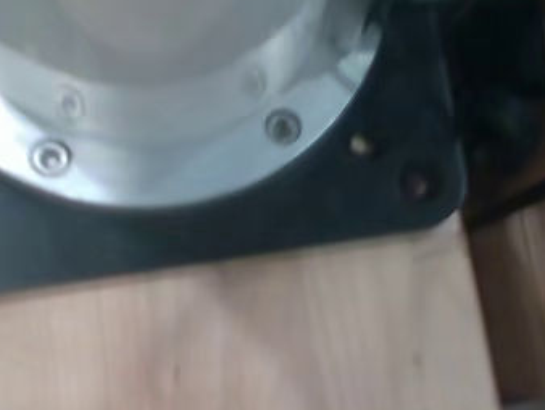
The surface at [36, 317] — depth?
24.0 cm
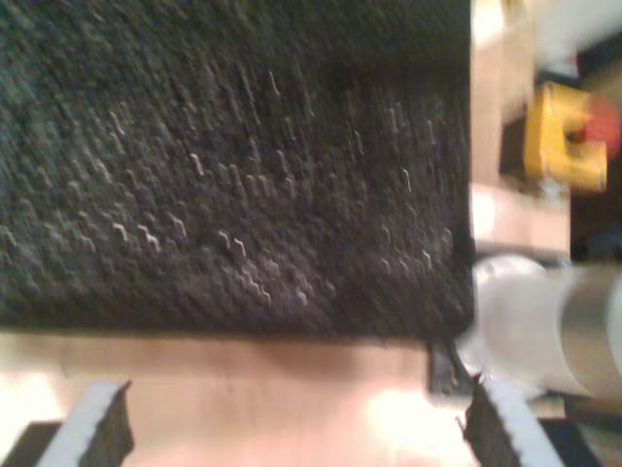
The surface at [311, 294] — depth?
37.7 cm
